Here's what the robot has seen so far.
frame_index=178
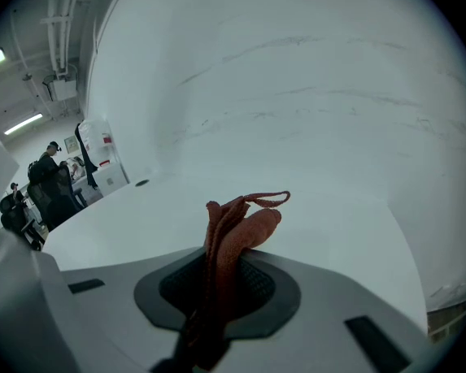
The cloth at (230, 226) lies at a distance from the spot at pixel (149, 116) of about 55.8 centimetres.
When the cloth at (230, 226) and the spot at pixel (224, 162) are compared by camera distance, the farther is the spot at pixel (224, 162).
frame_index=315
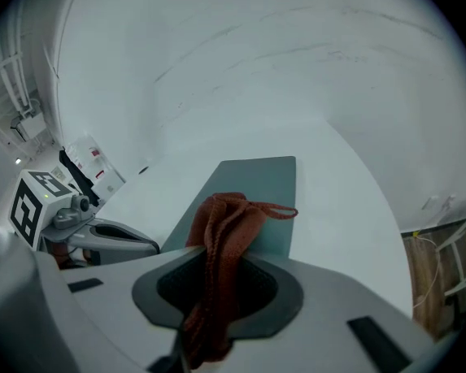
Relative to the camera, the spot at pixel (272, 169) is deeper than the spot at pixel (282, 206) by 5.0 centimetres.
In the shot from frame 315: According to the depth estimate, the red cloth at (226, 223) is 9.8 centimetres from the camera.
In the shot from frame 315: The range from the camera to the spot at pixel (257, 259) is 7.6 centimetres.
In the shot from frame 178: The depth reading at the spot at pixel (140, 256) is 15.1 centimetres.
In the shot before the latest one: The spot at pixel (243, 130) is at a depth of 26.8 centimetres.
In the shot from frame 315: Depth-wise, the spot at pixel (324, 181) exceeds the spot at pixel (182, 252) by 7.3 centimetres.
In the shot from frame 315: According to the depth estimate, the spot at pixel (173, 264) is 6.4 centimetres from the camera.
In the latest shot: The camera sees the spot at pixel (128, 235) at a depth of 12.0 centimetres.
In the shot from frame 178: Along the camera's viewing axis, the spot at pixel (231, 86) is 23.1 centimetres out.
